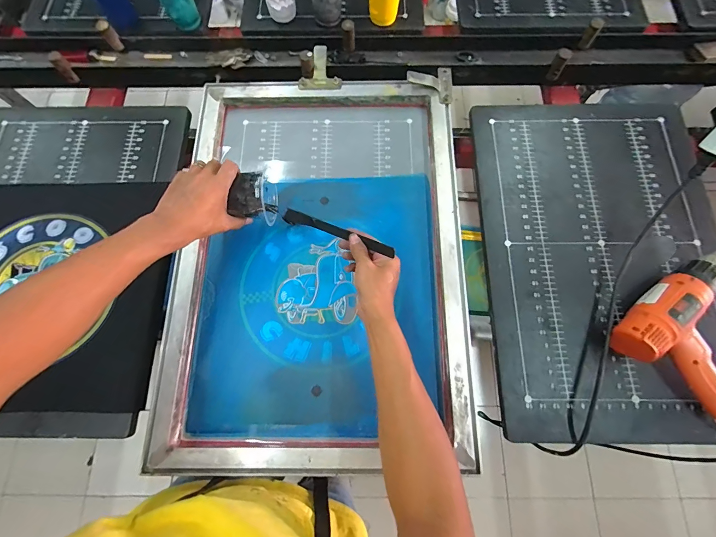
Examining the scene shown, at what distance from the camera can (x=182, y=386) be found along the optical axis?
506 millimetres

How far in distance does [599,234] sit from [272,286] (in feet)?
1.870

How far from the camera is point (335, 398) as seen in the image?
1.656ft

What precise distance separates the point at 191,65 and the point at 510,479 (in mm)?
1606

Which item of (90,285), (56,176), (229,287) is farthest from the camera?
(56,176)

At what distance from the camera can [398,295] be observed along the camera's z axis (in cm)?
57.8

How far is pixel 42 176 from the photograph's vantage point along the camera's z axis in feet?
2.069

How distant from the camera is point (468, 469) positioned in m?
0.457

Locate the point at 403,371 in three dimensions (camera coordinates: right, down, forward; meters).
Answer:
(0.055, 0.125, 0.405)

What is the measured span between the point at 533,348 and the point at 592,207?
28.4cm

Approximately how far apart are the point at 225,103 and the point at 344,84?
23.8 cm

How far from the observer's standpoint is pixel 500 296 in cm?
55.1

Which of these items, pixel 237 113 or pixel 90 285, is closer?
pixel 90 285

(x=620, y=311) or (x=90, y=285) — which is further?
(x=620, y=311)

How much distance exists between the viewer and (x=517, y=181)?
0.613m

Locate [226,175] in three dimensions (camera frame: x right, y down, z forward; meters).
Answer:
(-0.186, -0.132, 0.470)

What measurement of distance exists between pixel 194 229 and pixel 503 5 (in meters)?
0.822

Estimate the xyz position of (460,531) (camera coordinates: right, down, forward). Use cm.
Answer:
(9.8, 25.2, 31.9)

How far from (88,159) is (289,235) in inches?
17.32

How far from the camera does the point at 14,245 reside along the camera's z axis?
0.587 meters

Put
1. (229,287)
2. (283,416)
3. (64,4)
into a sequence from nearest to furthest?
1. (283,416)
2. (229,287)
3. (64,4)

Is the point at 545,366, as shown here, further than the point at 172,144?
No

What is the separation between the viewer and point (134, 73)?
0.709m
